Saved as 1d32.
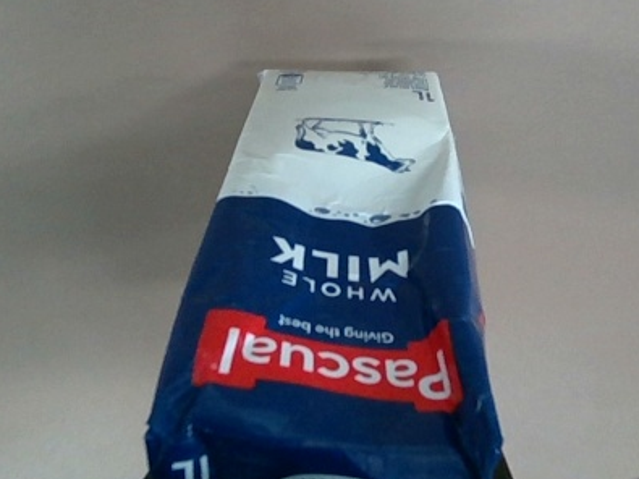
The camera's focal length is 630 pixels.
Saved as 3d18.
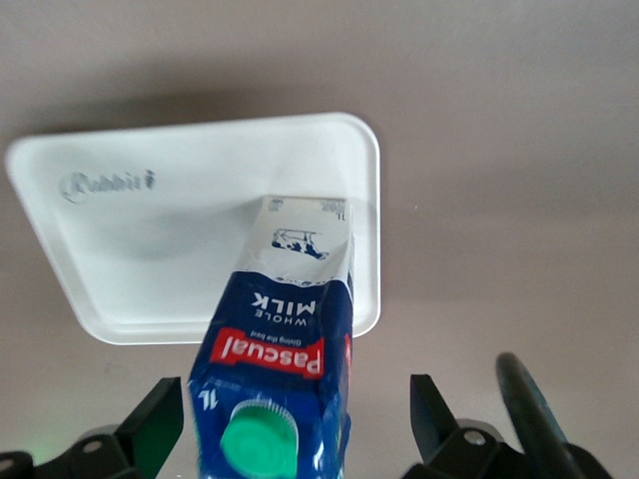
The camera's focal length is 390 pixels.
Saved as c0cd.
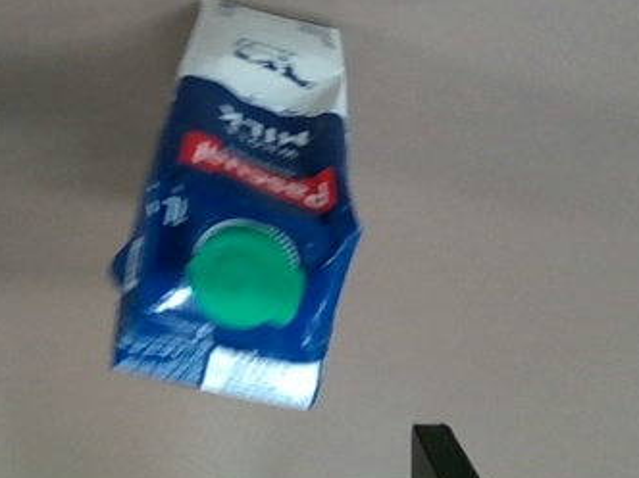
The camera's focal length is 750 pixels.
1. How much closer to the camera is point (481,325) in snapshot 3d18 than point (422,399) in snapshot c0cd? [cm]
16 cm
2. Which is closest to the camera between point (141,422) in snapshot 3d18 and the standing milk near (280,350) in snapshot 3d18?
point (141,422) in snapshot 3d18
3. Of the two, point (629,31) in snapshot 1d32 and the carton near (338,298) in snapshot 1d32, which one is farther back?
point (629,31) in snapshot 1d32
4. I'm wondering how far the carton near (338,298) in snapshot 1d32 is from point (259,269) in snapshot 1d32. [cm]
2 cm
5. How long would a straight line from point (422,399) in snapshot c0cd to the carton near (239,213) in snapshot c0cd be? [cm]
34 cm
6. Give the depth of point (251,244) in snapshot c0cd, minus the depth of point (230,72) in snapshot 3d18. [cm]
-5 cm
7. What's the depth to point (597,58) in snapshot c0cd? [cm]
42 cm
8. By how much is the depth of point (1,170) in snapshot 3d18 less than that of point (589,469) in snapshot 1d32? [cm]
14 cm
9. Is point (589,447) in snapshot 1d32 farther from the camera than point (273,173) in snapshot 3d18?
yes
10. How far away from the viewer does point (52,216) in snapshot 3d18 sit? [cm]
34 cm
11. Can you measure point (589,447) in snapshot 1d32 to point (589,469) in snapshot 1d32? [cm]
3 cm
